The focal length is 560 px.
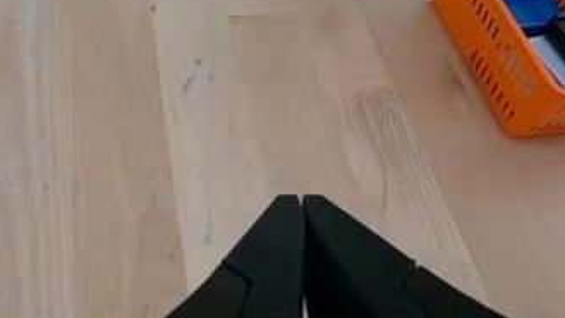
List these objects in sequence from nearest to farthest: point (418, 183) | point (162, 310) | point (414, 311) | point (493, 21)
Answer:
point (414, 311), point (162, 310), point (418, 183), point (493, 21)

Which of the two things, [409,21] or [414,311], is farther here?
[409,21]

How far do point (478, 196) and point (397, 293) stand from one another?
0.841ft

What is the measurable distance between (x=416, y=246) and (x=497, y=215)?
0.053m

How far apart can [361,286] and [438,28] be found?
0.342 meters

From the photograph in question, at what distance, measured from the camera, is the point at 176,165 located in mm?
278

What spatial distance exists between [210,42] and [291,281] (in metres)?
0.275

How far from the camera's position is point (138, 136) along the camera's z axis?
0.282 meters

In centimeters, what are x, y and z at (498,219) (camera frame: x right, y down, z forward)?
(11.3, 3.1, 30.3)

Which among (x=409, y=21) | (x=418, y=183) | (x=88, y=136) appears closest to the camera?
(x=88, y=136)

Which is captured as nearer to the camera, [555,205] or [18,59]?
[18,59]

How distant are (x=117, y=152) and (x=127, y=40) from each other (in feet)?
0.258

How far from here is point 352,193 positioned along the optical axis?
0.292m

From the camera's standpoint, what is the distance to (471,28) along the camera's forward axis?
35.1 centimetres

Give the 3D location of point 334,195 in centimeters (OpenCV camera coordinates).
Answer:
(2.6, 1.8, 28.9)

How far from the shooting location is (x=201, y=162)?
28.2 centimetres

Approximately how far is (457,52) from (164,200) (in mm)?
221

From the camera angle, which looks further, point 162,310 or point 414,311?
point 162,310

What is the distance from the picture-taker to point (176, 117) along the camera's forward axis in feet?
0.965

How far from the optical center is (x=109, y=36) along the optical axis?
1.031 ft

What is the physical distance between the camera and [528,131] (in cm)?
32.7

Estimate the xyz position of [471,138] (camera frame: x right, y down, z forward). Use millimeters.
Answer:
(109, -12, 331)

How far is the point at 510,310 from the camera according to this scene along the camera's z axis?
0.900ft
